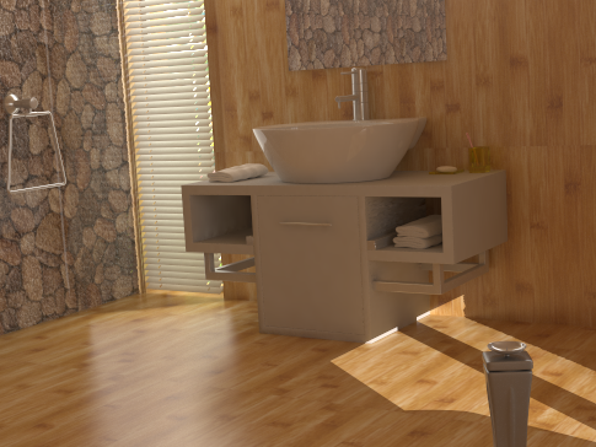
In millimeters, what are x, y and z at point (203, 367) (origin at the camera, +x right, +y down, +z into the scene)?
(-324, 495, 3709)

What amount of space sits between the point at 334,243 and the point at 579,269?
889 millimetres

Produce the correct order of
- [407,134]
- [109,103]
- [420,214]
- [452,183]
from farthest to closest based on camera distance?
[109,103] → [420,214] → [407,134] → [452,183]

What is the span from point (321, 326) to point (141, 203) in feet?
4.53

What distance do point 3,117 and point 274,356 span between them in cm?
150

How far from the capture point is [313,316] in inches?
159

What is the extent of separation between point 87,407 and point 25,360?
2.34ft

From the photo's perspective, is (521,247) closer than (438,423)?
No

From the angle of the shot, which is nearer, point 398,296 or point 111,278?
point 398,296

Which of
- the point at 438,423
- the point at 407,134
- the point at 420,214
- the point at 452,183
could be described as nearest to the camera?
the point at 438,423

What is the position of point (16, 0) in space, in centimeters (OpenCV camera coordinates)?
(-114, -90, 436)

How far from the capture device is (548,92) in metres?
3.97

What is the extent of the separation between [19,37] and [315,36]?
3.93 ft

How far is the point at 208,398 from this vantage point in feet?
11.0

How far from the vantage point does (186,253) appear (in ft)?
16.3

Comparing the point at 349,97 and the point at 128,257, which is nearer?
the point at 349,97

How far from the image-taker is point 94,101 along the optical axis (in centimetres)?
476

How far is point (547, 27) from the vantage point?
394cm

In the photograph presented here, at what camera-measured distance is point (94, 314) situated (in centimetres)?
466

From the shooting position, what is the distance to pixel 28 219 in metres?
4.44

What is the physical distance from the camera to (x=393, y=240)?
3.89m

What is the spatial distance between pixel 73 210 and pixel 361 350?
1538 millimetres

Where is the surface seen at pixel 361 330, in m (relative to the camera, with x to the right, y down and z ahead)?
(0.23, 0.39, 3.93)
